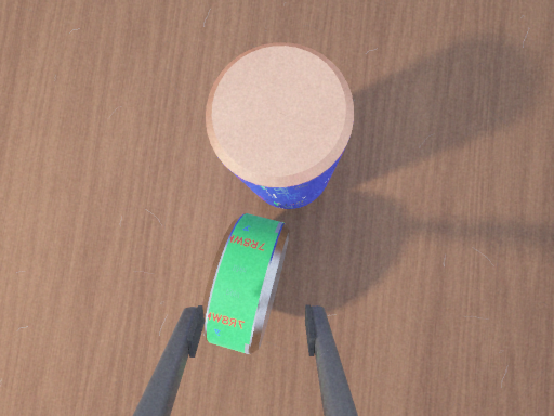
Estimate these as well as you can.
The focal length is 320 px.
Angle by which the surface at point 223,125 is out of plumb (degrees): 90
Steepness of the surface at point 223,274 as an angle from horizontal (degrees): 8
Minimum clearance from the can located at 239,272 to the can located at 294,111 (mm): 11
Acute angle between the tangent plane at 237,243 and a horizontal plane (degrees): 35
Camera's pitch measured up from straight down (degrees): 7
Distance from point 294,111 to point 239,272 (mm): 88
